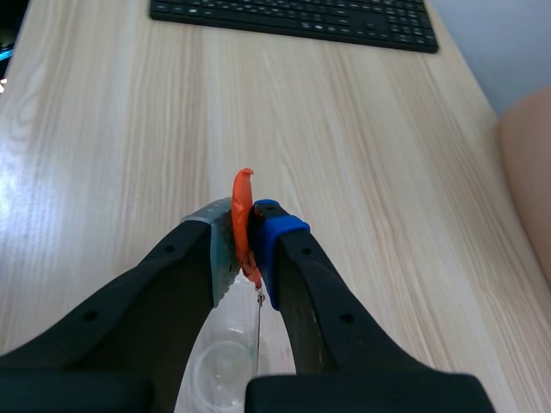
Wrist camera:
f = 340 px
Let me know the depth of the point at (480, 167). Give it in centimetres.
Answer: Approximately 41 cm.
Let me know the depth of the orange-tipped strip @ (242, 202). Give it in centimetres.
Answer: Approximately 12 cm.
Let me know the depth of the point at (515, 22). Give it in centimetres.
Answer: Approximately 53 cm.
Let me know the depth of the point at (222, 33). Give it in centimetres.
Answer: Approximately 44 cm.
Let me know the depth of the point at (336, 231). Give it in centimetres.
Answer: Approximately 33 cm.
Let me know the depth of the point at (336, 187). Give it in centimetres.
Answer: Approximately 35 cm.
